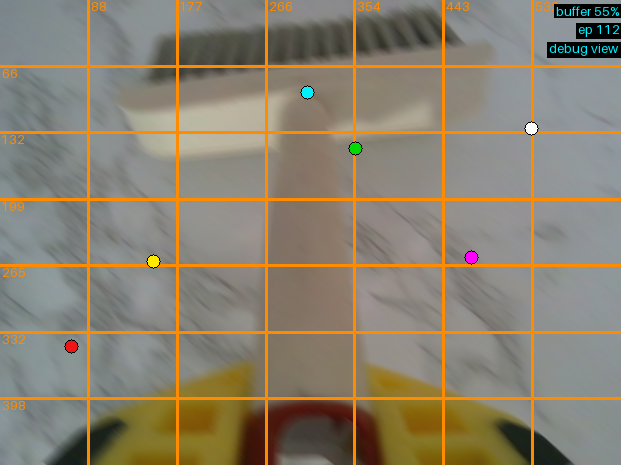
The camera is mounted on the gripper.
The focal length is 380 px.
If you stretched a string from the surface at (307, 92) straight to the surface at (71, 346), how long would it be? 14.3 centimetres.
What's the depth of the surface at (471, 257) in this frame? 16.7 centimetres.
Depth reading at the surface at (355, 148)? 18.8 centimetres.
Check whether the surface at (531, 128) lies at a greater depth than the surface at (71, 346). Yes.
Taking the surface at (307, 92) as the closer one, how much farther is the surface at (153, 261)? 2.5 centimetres.
